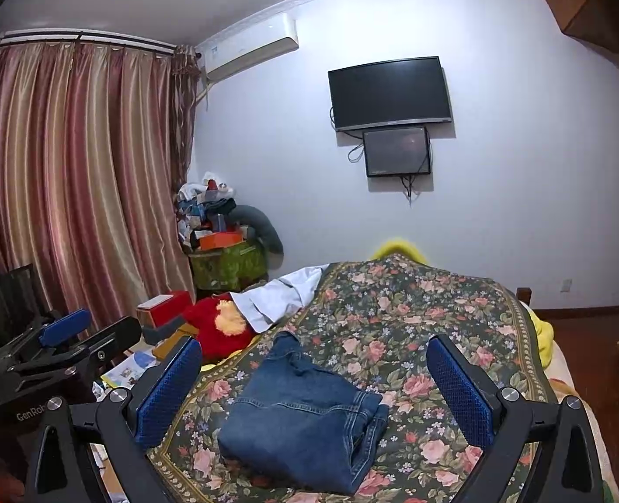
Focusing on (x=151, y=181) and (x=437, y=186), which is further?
(x=151, y=181)

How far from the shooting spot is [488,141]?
1.277 m

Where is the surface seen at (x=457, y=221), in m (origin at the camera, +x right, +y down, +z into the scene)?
(0.929, -0.193, 1.508)

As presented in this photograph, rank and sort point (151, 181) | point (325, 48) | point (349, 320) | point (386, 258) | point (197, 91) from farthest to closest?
point (197, 91) → point (151, 181) → point (325, 48) → point (386, 258) → point (349, 320)

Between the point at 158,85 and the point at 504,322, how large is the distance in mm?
2736

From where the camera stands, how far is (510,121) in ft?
3.837

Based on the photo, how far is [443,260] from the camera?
1612 mm

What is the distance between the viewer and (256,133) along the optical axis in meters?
1.933

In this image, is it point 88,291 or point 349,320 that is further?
point 88,291

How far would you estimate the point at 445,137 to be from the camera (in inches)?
55.01

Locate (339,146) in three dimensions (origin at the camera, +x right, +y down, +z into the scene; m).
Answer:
(0.199, -0.707, 1.703)

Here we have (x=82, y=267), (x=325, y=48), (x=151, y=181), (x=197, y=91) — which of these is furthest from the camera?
(x=197, y=91)

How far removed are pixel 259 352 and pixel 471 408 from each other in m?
0.627

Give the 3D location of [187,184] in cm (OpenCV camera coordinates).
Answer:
(-102.0, -56.2, 204.3)

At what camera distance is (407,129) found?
4.643 ft

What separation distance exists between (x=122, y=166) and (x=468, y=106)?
2371 mm

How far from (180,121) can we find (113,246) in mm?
1227

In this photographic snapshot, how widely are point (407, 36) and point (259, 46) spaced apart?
3.555ft

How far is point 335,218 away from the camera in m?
1.857

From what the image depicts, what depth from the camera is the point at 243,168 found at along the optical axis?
206.5 centimetres

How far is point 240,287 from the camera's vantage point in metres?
1.826

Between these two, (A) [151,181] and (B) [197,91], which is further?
(B) [197,91]

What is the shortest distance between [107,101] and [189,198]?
1081 millimetres
